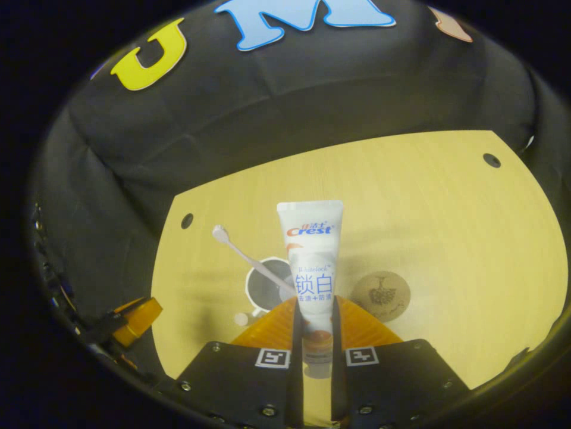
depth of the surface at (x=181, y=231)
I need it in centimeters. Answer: About 54.2 centimeters.
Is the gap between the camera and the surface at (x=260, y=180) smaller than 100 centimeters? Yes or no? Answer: Yes.
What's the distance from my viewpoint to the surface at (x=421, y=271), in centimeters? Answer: About 23.2 centimeters.
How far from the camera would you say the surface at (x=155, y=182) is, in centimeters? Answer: About 67.2 centimeters.
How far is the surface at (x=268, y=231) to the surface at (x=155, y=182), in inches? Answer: About 24.2 inches.
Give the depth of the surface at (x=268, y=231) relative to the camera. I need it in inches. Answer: About 15.4 inches.
